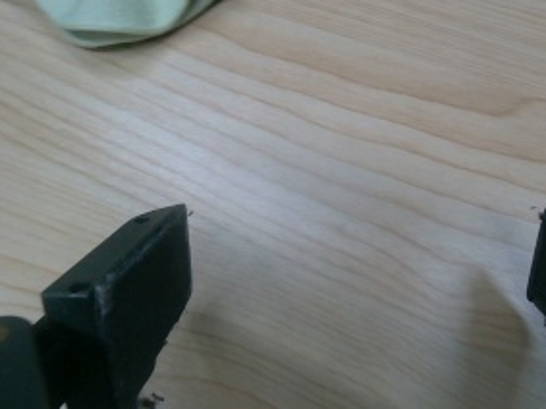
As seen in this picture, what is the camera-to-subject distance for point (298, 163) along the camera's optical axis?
126 millimetres

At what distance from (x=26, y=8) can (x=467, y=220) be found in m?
0.177

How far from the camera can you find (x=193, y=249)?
11.6 cm

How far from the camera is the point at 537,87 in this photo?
134mm

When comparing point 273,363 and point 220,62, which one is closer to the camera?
point 273,363

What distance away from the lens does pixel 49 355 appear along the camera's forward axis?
62 mm

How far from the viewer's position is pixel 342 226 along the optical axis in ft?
0.378

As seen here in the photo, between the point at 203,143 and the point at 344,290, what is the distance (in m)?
0.063

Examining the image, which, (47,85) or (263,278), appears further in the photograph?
(47,85)

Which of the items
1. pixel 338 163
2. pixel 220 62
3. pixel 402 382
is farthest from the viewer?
pixel 220 62

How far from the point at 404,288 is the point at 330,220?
0.027 metres

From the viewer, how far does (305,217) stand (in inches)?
4.64

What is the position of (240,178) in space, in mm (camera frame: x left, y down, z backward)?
(9, -8, -126)

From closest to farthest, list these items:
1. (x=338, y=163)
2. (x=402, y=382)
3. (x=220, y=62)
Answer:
1. (x=402, y=382)
2. (x=338, y=163)
3. (x=220, y=62)

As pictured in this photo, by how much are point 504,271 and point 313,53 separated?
0.312 feet

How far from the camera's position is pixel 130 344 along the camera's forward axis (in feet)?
0.231

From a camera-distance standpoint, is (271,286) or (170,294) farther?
(271,286)

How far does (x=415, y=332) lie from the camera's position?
0.100 m

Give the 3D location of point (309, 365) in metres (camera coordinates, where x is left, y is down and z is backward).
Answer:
(-0.009, 0.038, -0.099)

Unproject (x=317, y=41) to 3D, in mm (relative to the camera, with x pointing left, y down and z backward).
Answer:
(-16, -59, -150)

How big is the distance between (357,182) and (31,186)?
3.75 inches

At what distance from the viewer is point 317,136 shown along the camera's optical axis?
0.429 ft

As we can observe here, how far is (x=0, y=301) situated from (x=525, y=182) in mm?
147
